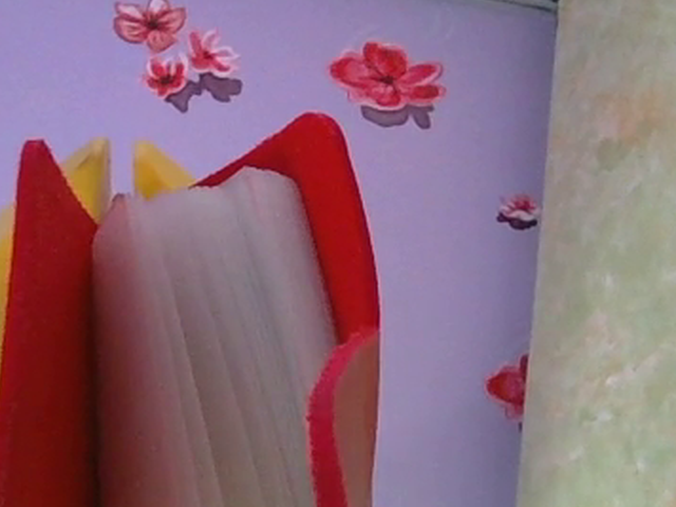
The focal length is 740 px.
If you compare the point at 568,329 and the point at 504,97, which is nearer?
the point at 568,329

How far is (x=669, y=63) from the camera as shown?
19.19 inches

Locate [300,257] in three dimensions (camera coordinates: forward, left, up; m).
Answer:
(0.131, 0.007, -0.001)

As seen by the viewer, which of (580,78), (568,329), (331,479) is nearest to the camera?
(331,479)

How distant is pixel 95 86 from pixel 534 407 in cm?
50.6

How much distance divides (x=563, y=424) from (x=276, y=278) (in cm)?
48.5

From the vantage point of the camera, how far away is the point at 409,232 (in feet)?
2.431

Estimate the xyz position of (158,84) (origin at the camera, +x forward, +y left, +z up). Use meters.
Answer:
(0.730, 0.176, 0.166)

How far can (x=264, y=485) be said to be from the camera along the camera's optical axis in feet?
0.367

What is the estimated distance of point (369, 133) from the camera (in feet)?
2.458

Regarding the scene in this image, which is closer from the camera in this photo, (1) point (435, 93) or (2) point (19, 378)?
(2) point (19, 378)

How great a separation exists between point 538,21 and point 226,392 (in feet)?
2.473

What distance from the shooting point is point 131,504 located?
0.365ft

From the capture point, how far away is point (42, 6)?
0.724 meters

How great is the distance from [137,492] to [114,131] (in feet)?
2.140

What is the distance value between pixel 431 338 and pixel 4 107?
46.9 cm

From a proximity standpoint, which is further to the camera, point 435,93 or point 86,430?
point 435,93

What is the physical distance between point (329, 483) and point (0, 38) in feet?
2.496

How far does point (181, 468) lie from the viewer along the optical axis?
111 mm

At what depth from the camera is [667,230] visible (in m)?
0.459

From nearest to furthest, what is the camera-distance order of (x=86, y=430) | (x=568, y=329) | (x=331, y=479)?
1. (x=331, y=479)
2. (x=86, y=430)
3. (x=568, y=329)

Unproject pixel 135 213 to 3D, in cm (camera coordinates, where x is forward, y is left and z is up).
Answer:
(12.7, 3.5, 0.7)

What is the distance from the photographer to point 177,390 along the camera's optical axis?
0.377 ft
